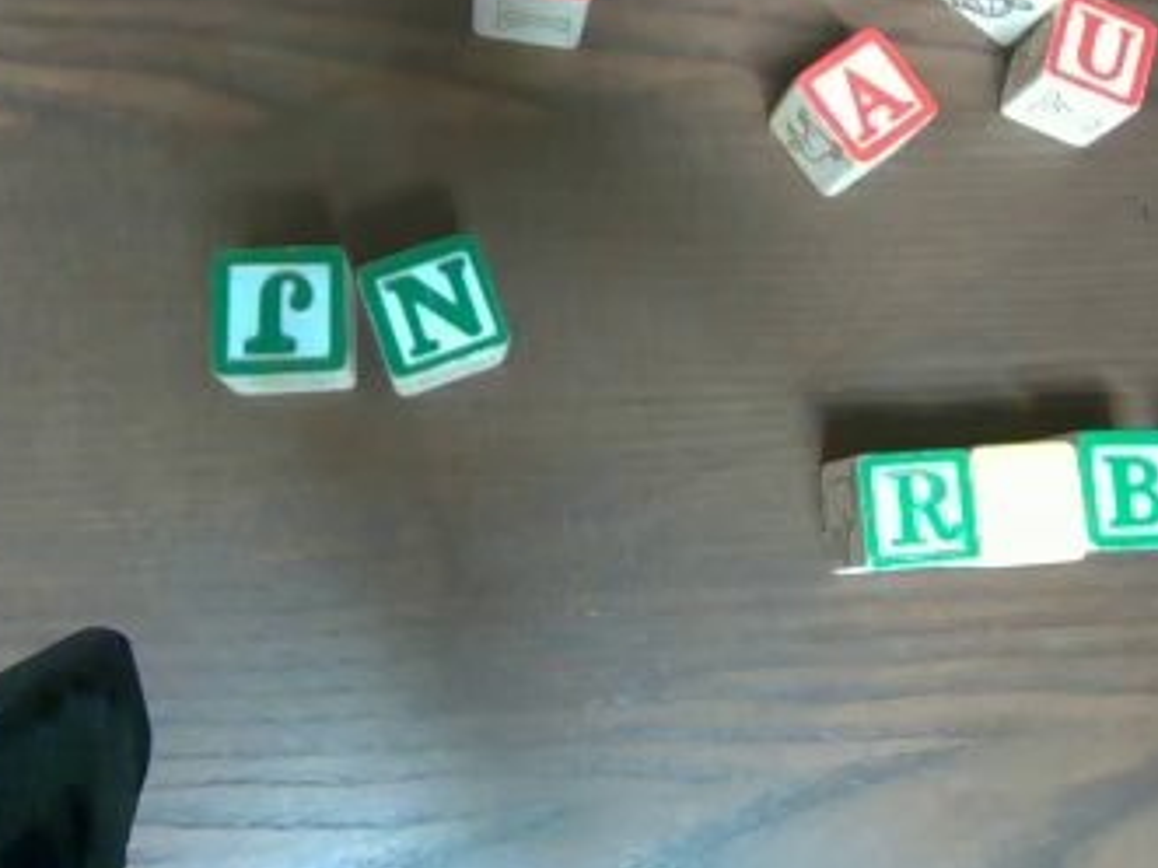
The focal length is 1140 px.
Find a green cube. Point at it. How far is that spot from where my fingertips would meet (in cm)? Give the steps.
Where the fingertips would meet: at (672, 698), depth ≈ 9.5 cm
Green cube: at (281, 306), depth ≈ 26.1 cm
Forward = object depth - fingertip depth = 26.1 - 9.5 = 16.6 cm
Right of the fingertips ≈ -9.2 cm
Down from the fingertips ≈ -3.1 cm
Distance = √(forward² + right² + down²) = √(16.6² + (-9.2)² + (-3.1)²) = 19.2 cm
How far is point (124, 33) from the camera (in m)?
0.298
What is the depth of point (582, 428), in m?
0.300
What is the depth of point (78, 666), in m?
0.088
